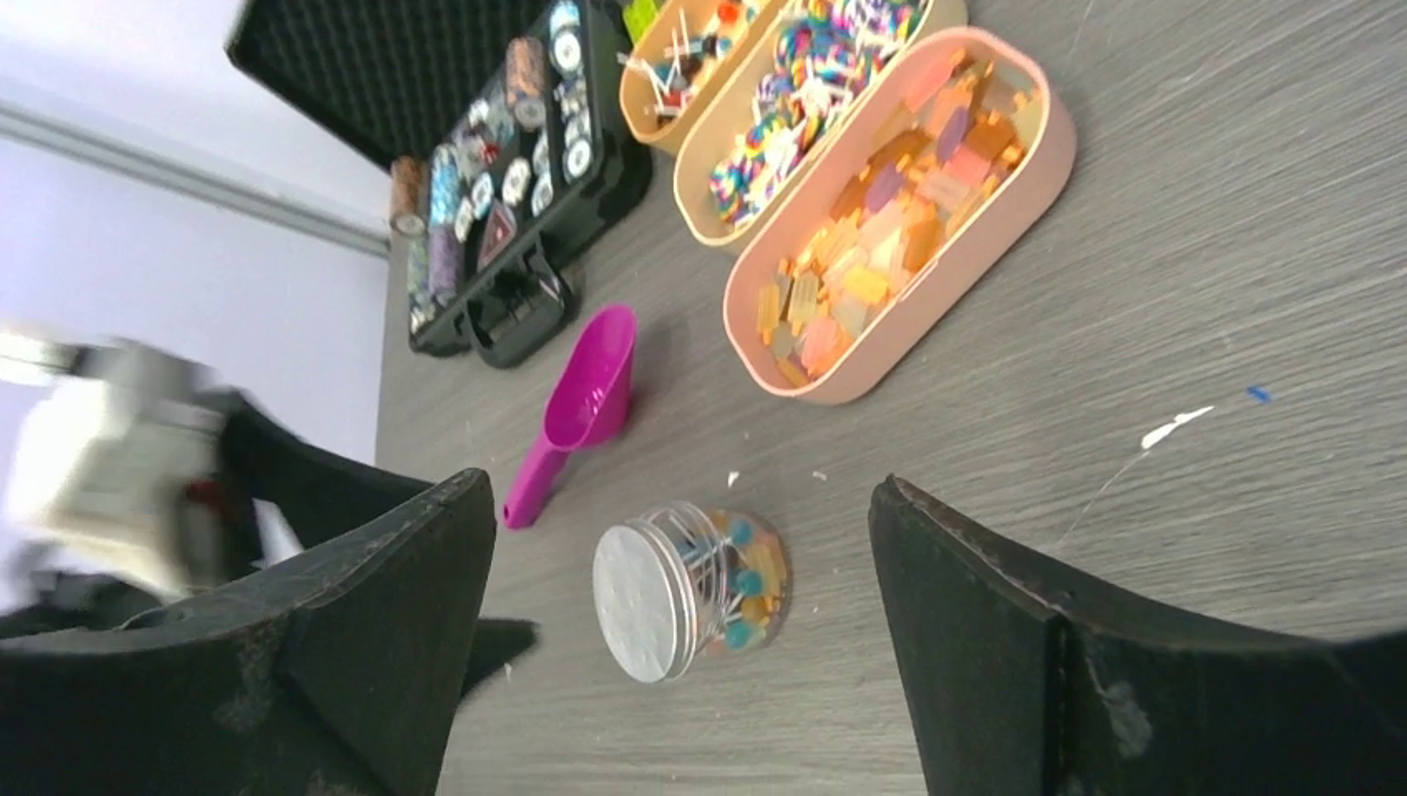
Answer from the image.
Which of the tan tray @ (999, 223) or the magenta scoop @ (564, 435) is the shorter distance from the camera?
tan tray
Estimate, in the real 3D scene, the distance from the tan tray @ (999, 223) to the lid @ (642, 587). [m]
0.240
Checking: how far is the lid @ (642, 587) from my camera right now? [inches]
14.3
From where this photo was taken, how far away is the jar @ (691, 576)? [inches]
13.8
